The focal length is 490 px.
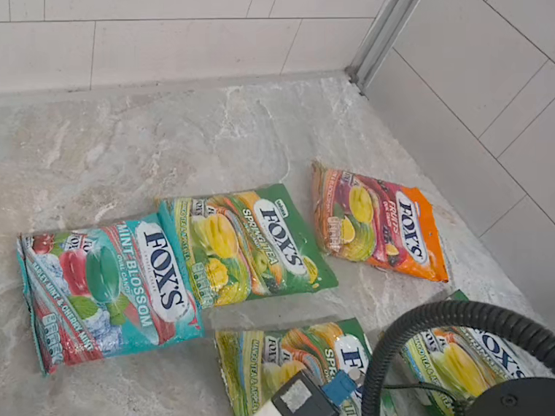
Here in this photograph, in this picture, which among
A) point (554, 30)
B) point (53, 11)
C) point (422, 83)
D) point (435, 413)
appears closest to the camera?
point (435, 413)

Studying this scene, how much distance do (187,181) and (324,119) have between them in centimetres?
25.9

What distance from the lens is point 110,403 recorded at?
37.2cm

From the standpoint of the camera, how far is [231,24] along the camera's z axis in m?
0.680

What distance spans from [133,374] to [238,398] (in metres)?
0.093

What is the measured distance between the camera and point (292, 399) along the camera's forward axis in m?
0.269

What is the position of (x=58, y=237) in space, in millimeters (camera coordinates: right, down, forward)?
(-198, 26, 408)

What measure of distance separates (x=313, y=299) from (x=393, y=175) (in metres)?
0.256

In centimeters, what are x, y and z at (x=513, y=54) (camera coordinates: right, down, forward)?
(28.9, -17.7, 71.3)

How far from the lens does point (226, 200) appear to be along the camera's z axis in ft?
1.722

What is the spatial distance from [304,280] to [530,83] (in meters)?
0.402

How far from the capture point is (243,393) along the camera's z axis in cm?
40.2

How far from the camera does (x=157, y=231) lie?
45.4cm

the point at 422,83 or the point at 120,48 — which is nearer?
the point at 120,48

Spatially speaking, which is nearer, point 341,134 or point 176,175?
point 176,175

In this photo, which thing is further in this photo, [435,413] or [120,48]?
[120,48]

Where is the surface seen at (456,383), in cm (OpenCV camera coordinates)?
(16.2, 15.7, 48.4)

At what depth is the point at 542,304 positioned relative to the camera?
71.9 cm

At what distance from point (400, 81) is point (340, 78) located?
9.6cm

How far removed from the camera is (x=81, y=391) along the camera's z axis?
0.368 meters

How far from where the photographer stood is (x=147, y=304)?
41.4 cm

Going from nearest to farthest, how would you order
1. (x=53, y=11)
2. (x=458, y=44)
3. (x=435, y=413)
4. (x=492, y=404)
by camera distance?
1. (x=492, y=404)
2. (x=435, y=413)
3. (x=53, y=11)
4. (x=458, y=44)

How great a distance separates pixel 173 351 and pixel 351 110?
1.566ft
